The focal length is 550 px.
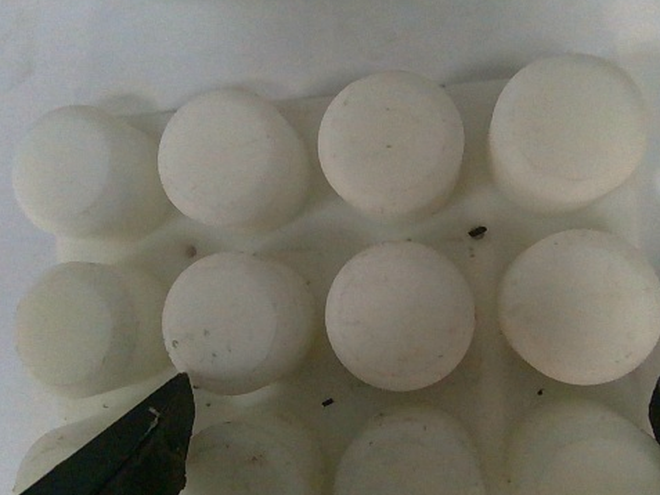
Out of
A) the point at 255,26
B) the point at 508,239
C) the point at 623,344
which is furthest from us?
the point at 255,26

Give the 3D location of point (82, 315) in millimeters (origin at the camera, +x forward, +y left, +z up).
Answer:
(106, 46, -13)

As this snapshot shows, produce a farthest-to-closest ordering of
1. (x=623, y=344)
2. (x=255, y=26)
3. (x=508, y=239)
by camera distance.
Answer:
(x=255, y=26) → (x=508, y=239) → (x=623, y=344)

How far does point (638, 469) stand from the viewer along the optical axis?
0.266ft

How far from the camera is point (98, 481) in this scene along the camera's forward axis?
0.072 m

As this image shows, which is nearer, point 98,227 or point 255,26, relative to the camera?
point 98,227

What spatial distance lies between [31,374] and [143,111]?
0.220 ft

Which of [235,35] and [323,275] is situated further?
[235,35]

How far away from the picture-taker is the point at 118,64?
0.470 ft

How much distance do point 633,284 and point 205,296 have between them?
71 millimetres

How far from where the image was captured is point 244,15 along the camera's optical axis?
136 mm

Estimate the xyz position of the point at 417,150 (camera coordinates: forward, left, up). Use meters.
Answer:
(0.093, -0.015, 0.016)

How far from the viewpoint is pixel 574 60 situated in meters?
0.090

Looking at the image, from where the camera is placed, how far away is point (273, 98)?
132 millimetres

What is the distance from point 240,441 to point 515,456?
4.8 centimetres

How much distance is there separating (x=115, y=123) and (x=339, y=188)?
4.9 cm

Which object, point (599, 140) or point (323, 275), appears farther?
point (323, 275)

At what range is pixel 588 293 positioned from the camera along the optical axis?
3.34 inches

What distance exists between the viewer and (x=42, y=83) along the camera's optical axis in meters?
0.148

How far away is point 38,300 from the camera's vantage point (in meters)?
0.108

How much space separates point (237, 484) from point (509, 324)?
0.176 ft

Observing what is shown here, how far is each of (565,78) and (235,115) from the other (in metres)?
0.057

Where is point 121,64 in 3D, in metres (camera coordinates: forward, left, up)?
(0.143, 0.052, 0.046)
